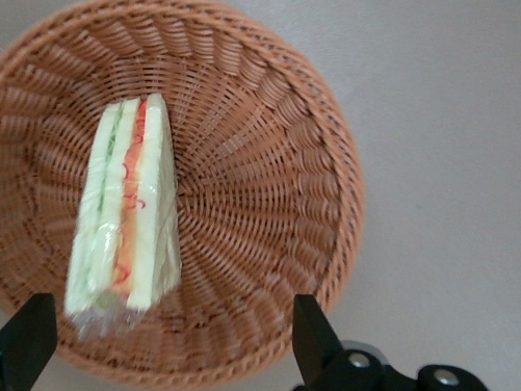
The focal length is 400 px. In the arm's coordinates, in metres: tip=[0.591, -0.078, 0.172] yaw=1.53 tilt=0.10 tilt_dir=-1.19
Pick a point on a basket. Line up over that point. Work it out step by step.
Basket: pixel (231, 191)
Where the gripper would land: (209, 195)
Offset right in the picture ≈ 0.017 m
Offset up in the picture ≈ 0.003 m
Picture right, in the arm's axes = (cos(yaw), sin(yaw)) = (cos(1.53), sin(1.53)) = (0.041, 0.999)
Picture up, in the arm's axes = (-sin(yaw), cos(yaw)) = (-0.999, 0.041)
Move = offset right × picture right + offset up × picture up = 0.017 × (0.041, 0.999) + 0.003 × (-0.999, 0.041) = (-0.002, 0.017) m
Target = tip + move = (0.591, -0.078) + (-0.002, 0.017) = (0.589, -0.061) m
Distance to move = √((-0.002)² + 0.017²) = 0.017 m
Lined up already (within 0.02 m)? 0.017 < 0.02, so yes
